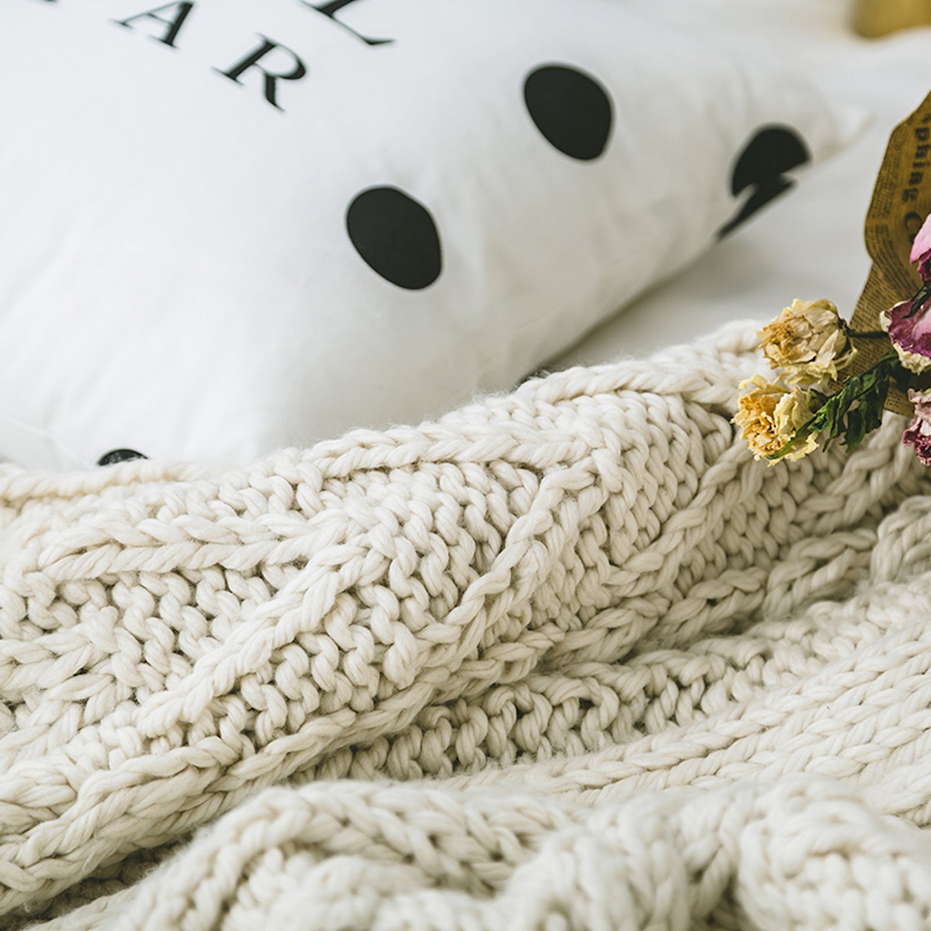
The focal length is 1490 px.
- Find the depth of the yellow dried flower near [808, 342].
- 22.8 inches
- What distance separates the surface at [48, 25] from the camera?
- 28.2 inches
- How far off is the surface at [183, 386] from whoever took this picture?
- 25.6 inches
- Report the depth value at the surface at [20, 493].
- 25.1 inches
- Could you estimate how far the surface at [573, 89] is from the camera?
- 29.1 inches
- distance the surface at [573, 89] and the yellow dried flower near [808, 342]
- 9.0 inches
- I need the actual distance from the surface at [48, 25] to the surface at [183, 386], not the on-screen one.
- 8.0 inches
